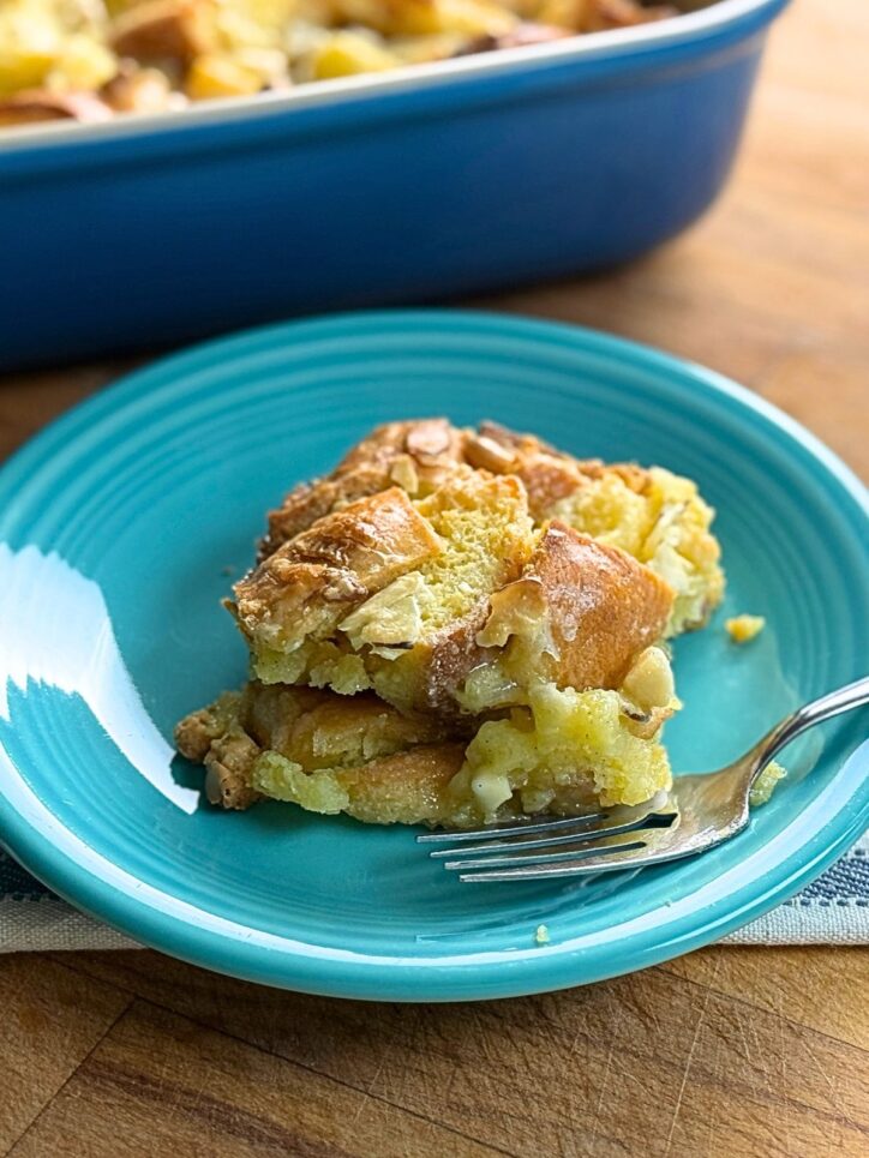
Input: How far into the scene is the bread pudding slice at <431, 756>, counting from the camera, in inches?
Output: 17.9 inches
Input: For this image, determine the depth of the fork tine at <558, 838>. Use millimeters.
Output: 445 millimeters
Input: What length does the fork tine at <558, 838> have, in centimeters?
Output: 4.7 centimeters
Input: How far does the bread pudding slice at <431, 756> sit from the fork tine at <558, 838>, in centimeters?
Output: 3.1 centimeters
